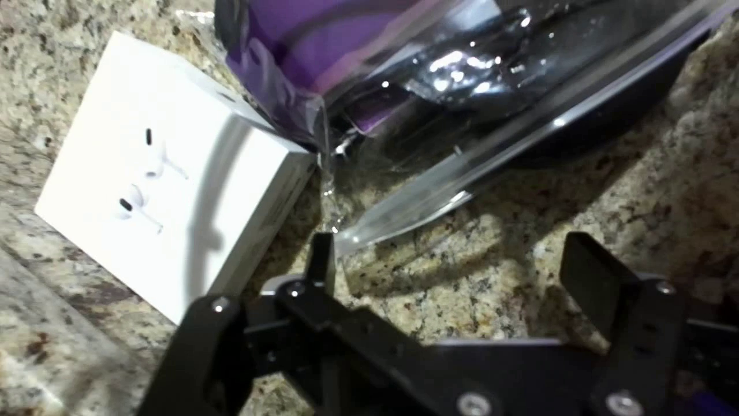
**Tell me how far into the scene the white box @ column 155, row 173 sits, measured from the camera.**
19.3 centimeters

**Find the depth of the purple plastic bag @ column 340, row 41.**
16.2 centimeters

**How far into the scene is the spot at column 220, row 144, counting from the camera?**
18.6 centimeters

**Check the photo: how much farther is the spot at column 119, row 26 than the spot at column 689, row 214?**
5.6 centimeters

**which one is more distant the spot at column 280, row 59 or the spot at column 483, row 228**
the spot at column 483, row 228

